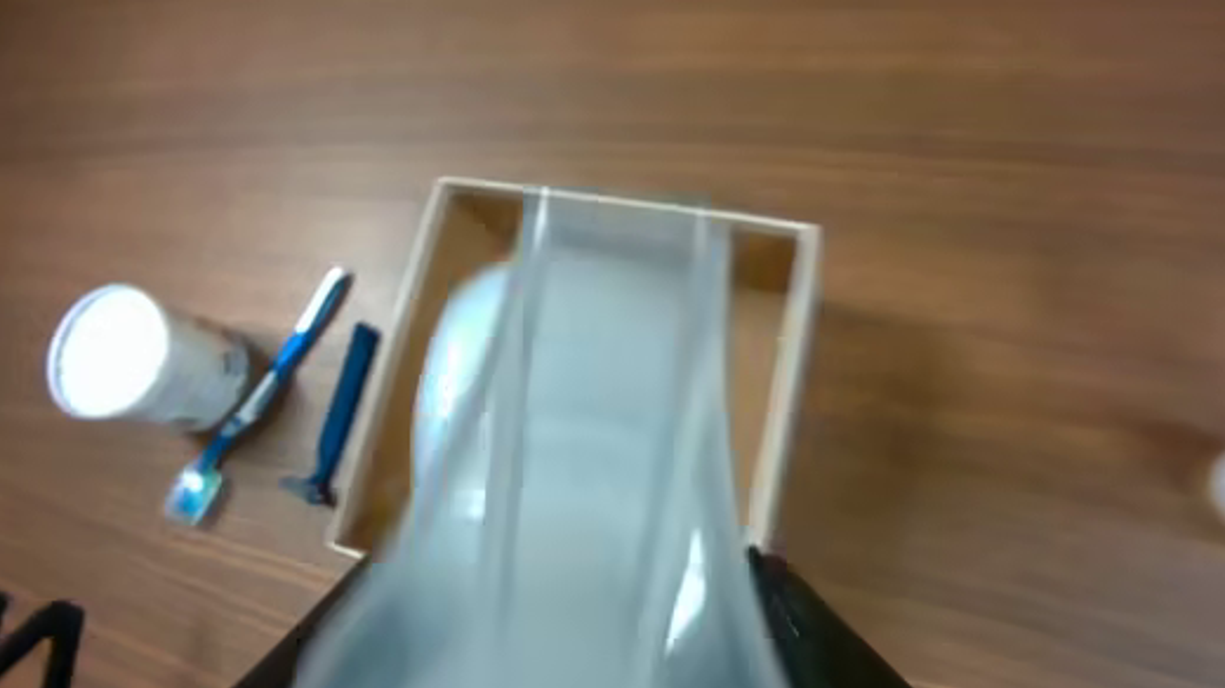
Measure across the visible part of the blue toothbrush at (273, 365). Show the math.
Real size ≈ 18.8 cm
Endpoints: (177, 520), (334, 269)
Size in pixels = √((334 - 177)² + (520 - 269)²) = 296 px
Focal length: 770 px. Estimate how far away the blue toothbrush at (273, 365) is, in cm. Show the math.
Distance from the camera = focal length × real size / size in pixels = 770 × 18.8 / 296 = 48.9 cm
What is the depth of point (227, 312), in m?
0.525
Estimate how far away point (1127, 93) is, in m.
0.408
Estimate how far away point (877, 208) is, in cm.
42.7
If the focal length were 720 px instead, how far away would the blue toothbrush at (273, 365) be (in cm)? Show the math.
Distance from the camera = focal length × real size / size in pixels = 720 × 18.8 / 296 = 45.7 cm
